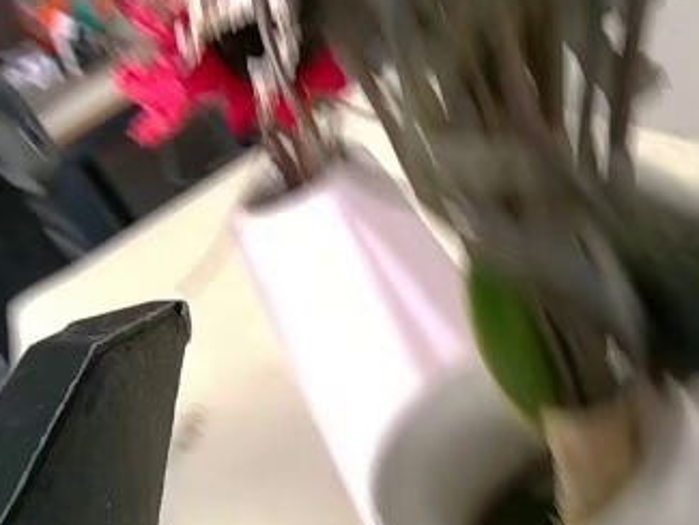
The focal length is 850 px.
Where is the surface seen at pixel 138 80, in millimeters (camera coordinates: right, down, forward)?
(-55, -48, 222)

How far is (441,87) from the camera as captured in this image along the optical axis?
0.341 ft

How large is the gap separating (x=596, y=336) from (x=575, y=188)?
0.067ft

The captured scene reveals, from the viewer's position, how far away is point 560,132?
10.2 cm

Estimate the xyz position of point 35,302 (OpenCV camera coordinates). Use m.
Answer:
(-0.248, 0.031, 0.678)

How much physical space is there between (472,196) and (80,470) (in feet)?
0.19

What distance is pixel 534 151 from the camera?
0.10m

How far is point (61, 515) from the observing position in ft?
0.22

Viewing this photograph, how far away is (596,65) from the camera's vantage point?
3.94 inches

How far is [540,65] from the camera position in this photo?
0.10 m

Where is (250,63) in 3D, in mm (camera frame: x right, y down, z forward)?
(-24, -49, 210)

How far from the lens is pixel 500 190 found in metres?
0.10

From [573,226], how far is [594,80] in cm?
1.8

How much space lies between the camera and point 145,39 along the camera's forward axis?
0.22 meters

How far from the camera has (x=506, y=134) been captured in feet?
0.34
